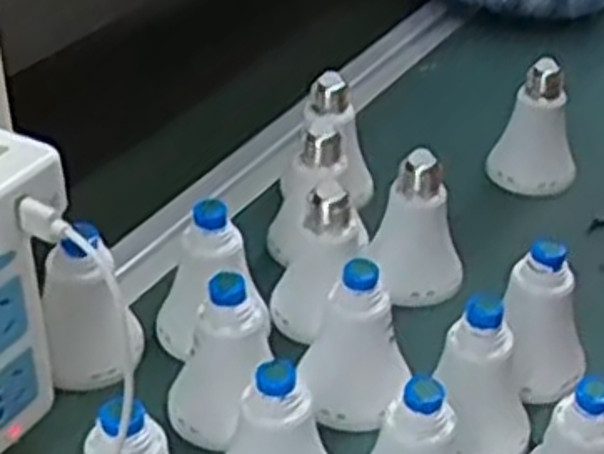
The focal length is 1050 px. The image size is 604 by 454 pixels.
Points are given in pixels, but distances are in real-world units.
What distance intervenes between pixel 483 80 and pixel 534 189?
0.210 metres

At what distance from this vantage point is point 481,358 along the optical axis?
519 millimetres

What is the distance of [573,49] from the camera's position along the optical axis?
39.90 inches

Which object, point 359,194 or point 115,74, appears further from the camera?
point 115,74

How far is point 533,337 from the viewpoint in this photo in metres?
0.571

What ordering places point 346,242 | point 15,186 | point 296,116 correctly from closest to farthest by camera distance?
point 15,186 < point 346,242 < point 296,116

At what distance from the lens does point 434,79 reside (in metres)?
0.912

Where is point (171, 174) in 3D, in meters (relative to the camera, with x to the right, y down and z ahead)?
(-0.116, -0.047, 0.952)

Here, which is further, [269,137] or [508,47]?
[508,47]

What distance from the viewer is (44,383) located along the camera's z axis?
0.514 m

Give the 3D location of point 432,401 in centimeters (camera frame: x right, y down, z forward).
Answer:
(5.9, 7.9, 46.8)

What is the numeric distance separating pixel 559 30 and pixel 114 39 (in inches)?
16.92

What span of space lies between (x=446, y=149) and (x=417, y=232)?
0.688ft

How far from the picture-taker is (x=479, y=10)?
100.0 centimetres

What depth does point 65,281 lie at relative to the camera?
575 mm

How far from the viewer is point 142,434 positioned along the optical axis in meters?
0.461

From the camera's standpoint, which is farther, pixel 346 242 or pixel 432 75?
pixel 432 75

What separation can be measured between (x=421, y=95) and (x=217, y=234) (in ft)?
1.171

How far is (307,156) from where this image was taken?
0.661 meters

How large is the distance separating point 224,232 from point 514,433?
192 millimetres

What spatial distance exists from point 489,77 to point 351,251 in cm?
40.2

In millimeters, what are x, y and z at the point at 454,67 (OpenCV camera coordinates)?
(137, -143, 935)

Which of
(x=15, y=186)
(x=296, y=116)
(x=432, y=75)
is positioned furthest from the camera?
(x=432, y=75)
